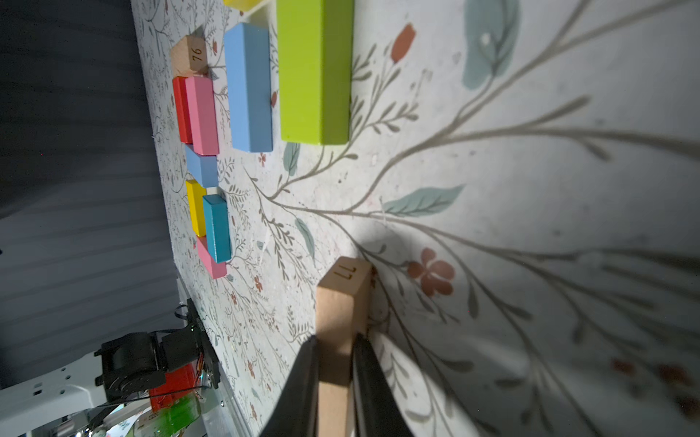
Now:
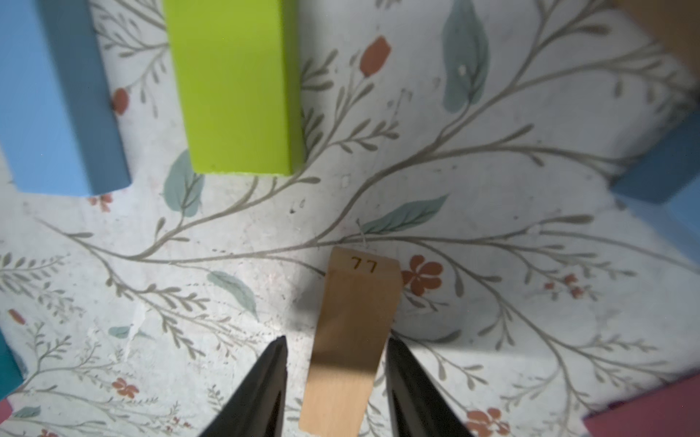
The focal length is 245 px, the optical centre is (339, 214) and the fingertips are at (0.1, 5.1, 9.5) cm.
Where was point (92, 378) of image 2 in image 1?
[248, 270]
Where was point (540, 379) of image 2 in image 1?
out of view
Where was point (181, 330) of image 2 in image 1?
[281, 255]
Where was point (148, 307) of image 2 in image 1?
[270, 233]
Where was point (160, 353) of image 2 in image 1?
[272, 267]
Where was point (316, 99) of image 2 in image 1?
[360, 88]
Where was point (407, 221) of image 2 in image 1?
[421, 208]
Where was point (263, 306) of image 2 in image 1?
[318, 255]
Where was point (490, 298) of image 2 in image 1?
[514, 339]
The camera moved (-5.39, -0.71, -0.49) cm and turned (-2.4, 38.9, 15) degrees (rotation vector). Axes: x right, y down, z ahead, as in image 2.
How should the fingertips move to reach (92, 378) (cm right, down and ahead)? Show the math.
Same point in image 1: (248, 270)
Lens distortion: small
Corrected for the turn = (248, 270) rotated by (2.4, -38.9, -15) degrees = (-22, 367)
Shift in x = -22 - 92 = -114 px
Pixels from centre = -22 - 339 = -361 px
Depth = (focal length * move right - pixels from centre * move ahead) / shift = (245 * (-5.39) - (-361) * (-0.49)) / (-114) = (-1320.55 - 176.89) / (-114) = -1497.44 / (-114) = 13.1 cm
Right of the camera ≈ -13.2 cm
Down from the camera ≈ 8.2 cm
Offset = (right, down, depth) - fingertips = (-13.2, 8.2, 13.1) - (0.1, 5.1, 9.5) = (-13.3, 3.1, 3.6) cm
Between the fingers? no
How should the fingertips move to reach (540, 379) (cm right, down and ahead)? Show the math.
Same point in image 1: out of view, so can't triangulate
Depth by eye ≈ 9.7 cm
Right of the camera ≈ 8.0 cm
Down from the camera ≈ 6.1 cm
Offset = (right, down, depth) - fingertips = (8.0, 6.1, 9.7) - (0.1, 5.1, 9.5) = (7.9, 1.0, 0.2) cm
Between the fingers? no
